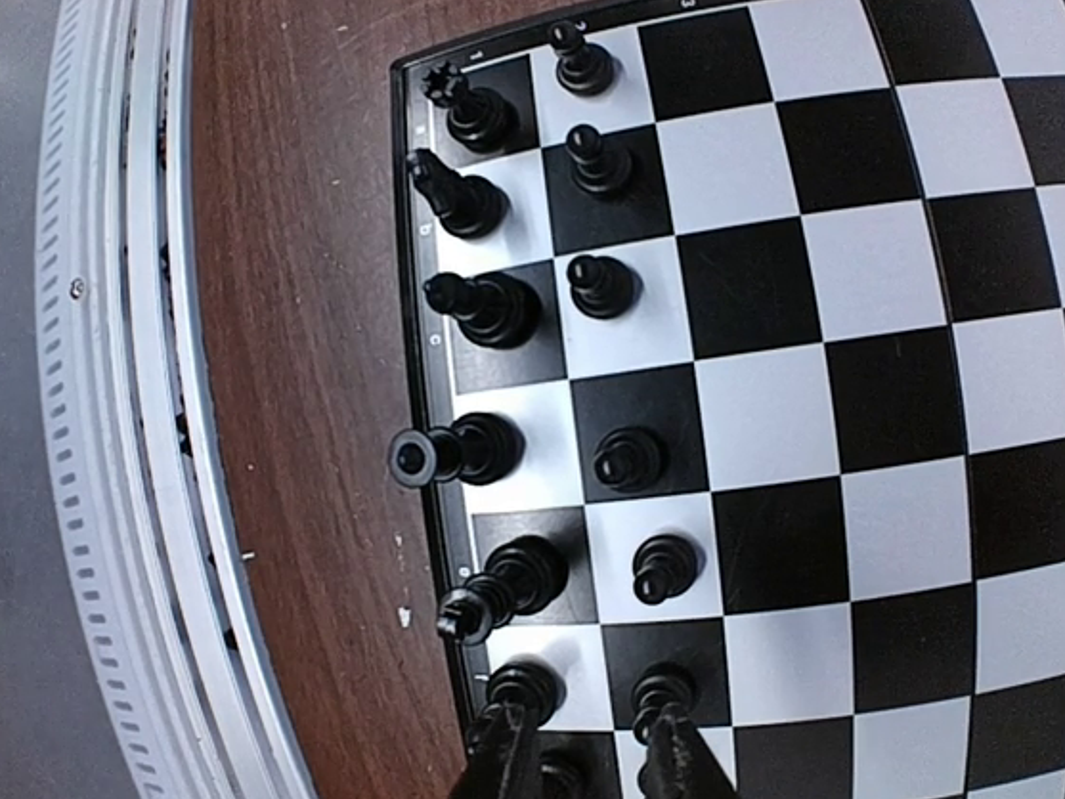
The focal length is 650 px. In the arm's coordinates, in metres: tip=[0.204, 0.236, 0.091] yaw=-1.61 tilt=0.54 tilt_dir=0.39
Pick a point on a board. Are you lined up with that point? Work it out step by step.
Board: at (897, 346)
Spot straight below the gripper: (653, 621)
Gap right in the image ≈ 0.060 m
Gap up in the image ≈ 0.066 m
Image right, in the arm's axes = (cos(yaw), sin(yaw)) = (cos(-1.61), sin(-1.61)) = (-0.039, -0.999)
Image up, in the arm's axes = (-sin(yaw), cos(yaw)) = (0.999, -0.039)
Move = gap right × image right + gap up × image up = 0.060 × (-0.039, -0.999) + 0.066 × (0.999, -0.039) = (0.064, -0.063) m
Goal = tip + move = (0.204, 0.236) + (0.064, -0.063) = (0.268, 0.173) m
Length of the move = √(0.064² + (-0.063)²) = 0.090 m
Lined up (within 0.02 m)? 0.090 ≥ 0.02, so no
